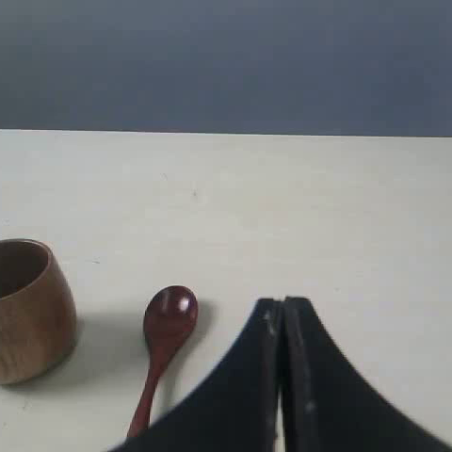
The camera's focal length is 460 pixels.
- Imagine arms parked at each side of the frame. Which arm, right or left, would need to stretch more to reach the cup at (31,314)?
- Right
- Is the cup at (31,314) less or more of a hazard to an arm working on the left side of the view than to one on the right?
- More
